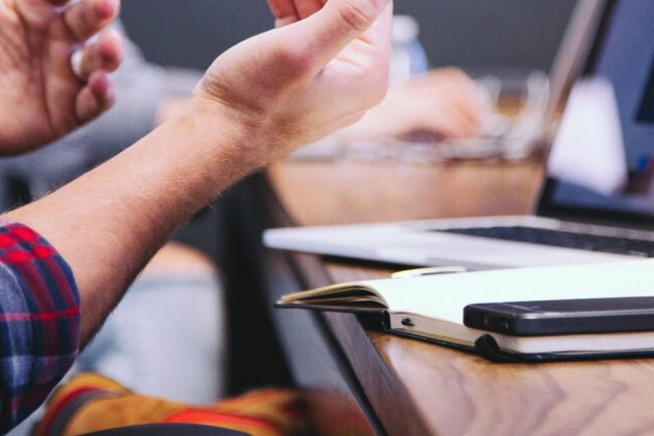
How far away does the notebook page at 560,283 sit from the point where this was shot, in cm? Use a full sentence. The range from the camera to the notebook page at 560,283 is 70.2 centimetres.
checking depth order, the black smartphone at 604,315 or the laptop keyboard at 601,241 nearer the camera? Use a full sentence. Of the two, the black smartphone at 604,315 and the laptop keyboard at 601,241, the one nearest the camera is the black smartphone.
